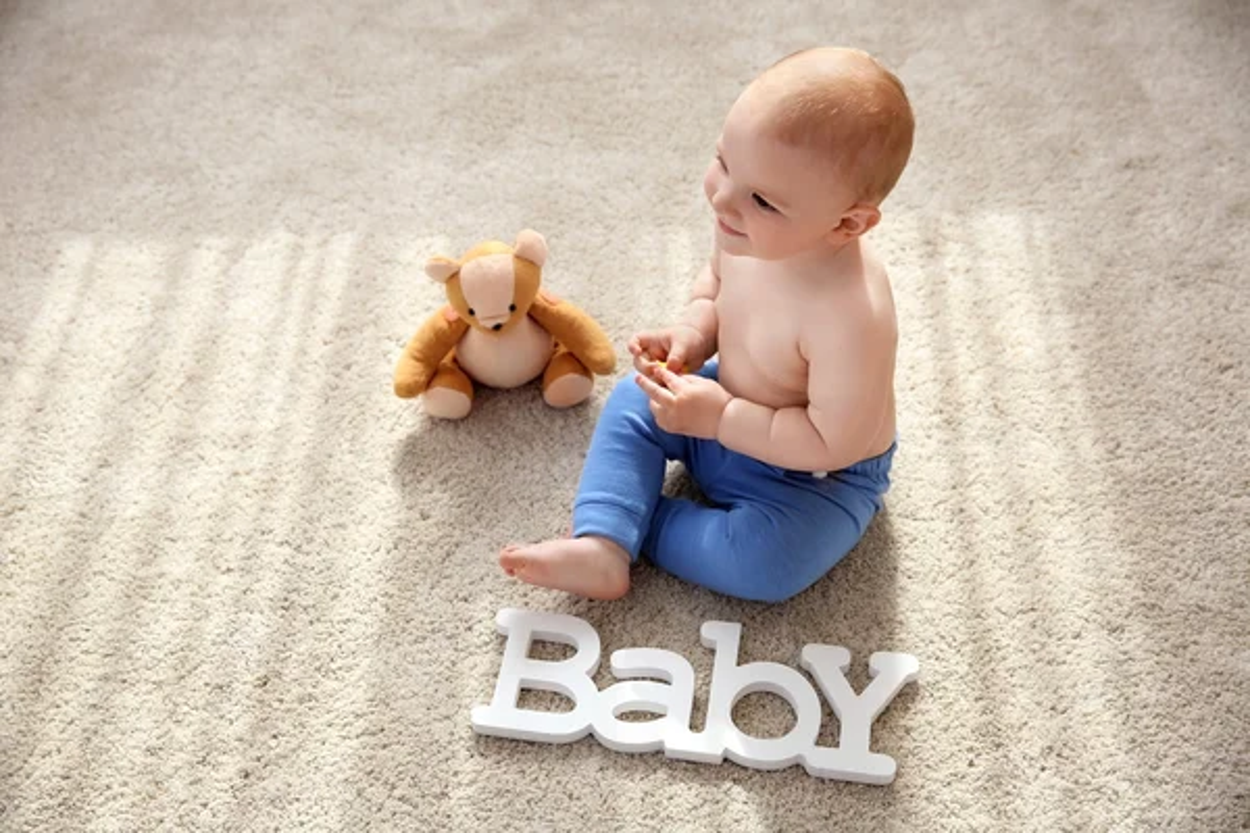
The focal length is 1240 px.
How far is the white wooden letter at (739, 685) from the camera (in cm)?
106.4
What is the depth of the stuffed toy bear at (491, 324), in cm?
125.6
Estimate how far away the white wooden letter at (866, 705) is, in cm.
106.6
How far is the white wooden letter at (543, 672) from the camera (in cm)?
108.9
